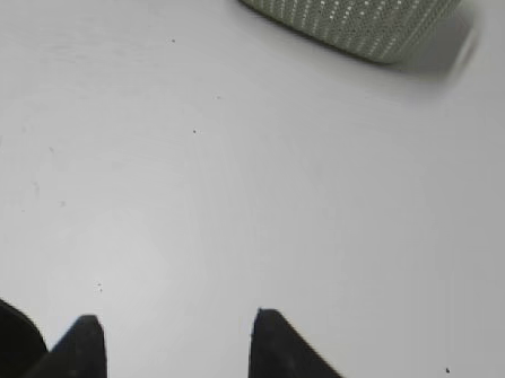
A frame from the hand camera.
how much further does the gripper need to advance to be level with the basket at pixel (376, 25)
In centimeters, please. about 36.5 cm
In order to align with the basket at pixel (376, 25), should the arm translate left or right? right
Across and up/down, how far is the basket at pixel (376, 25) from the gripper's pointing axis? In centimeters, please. 16.1 cm right, then 4.6 cm up
